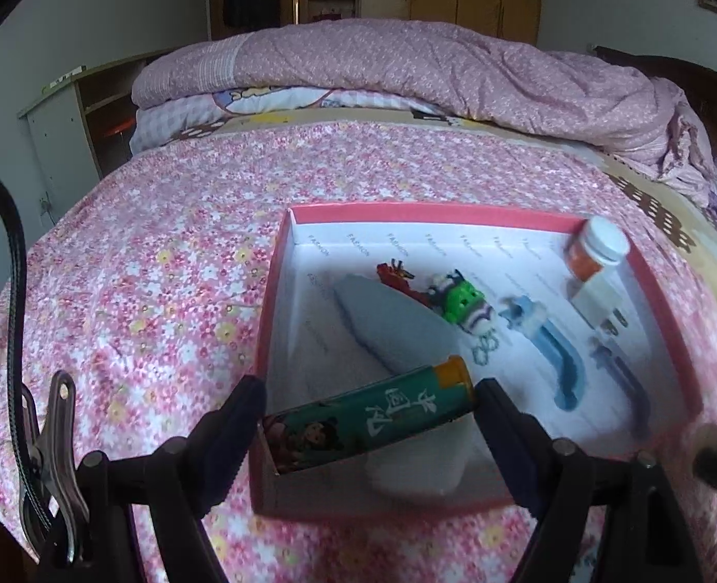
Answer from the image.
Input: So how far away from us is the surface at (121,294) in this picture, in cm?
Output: about 17.6 cm
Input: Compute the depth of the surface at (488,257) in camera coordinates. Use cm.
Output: about 21.3 cm
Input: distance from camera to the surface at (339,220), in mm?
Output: about 204 mm
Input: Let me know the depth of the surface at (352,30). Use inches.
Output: about 21.5 in
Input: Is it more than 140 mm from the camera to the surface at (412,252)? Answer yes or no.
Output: yes
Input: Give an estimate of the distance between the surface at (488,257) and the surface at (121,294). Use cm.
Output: about 26.2 cm
